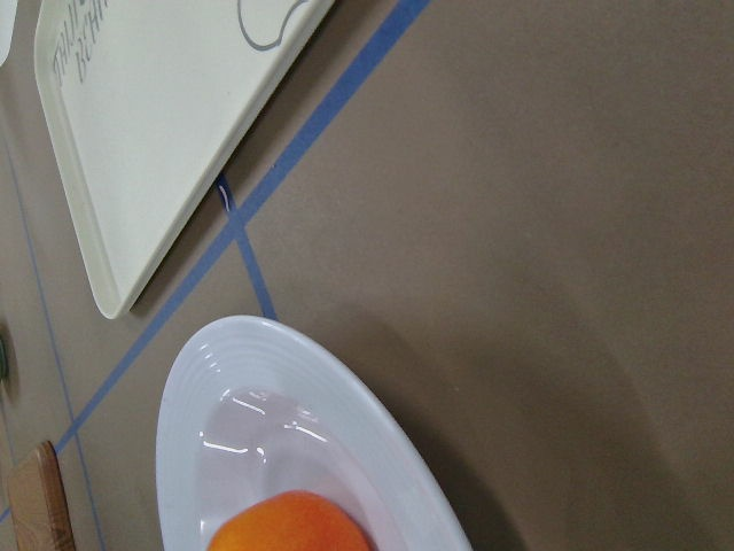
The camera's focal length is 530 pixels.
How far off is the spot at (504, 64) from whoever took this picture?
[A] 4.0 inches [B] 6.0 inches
B
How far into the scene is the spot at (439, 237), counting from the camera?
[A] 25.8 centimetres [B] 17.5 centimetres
B
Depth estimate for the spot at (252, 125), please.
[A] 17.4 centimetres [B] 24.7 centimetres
B
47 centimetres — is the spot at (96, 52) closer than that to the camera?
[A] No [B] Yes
B
